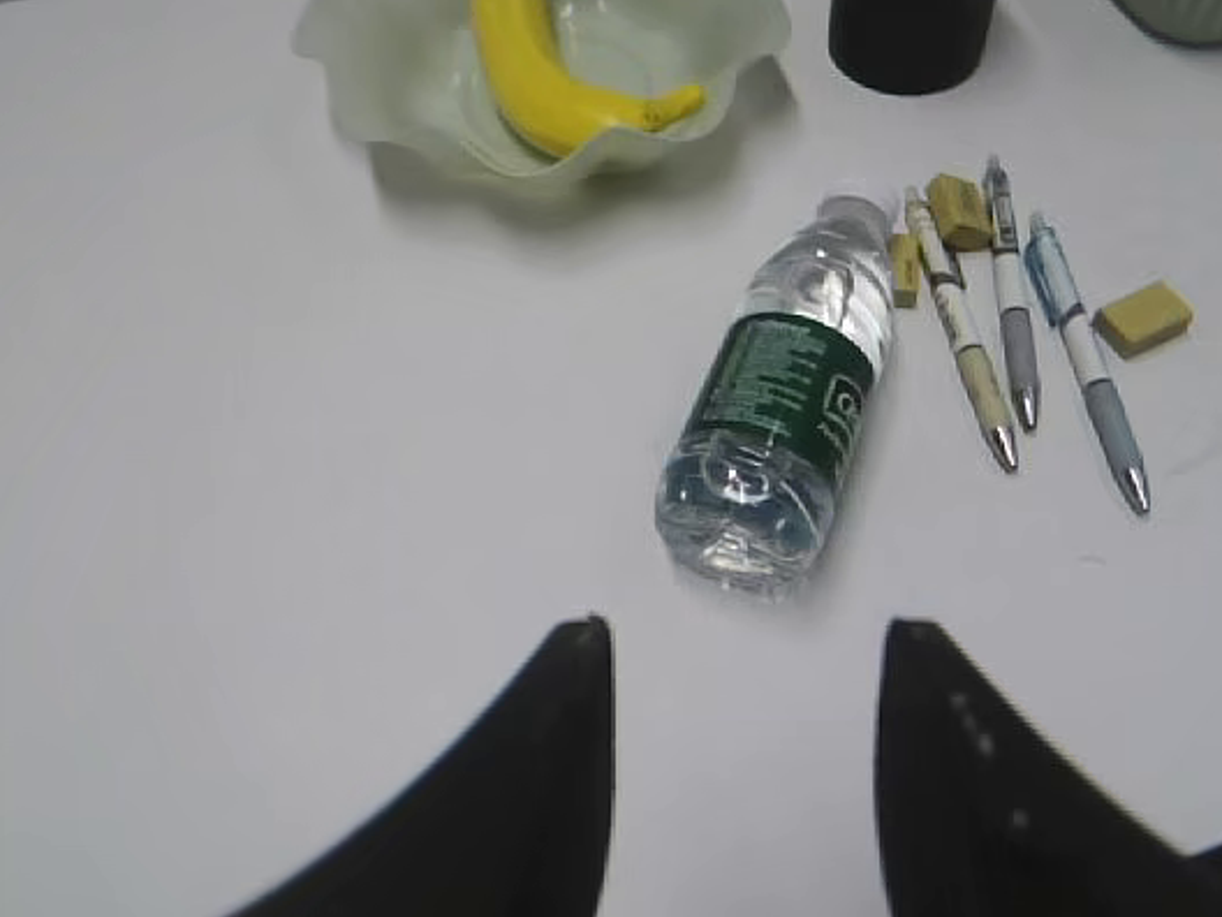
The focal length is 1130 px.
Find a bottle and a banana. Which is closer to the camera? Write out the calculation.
Bottle: pixel (760, 459), depth ~ 36.1 cm
Banana: pixel (556, 112), depth ~ 49.1 cm
Comparison: 36.1 < 49.1
Closer to the camera: bottle
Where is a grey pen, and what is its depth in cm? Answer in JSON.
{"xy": [1058, 297], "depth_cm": 46.2}
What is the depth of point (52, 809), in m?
0.350
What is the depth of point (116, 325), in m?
0.461
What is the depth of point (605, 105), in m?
0.486
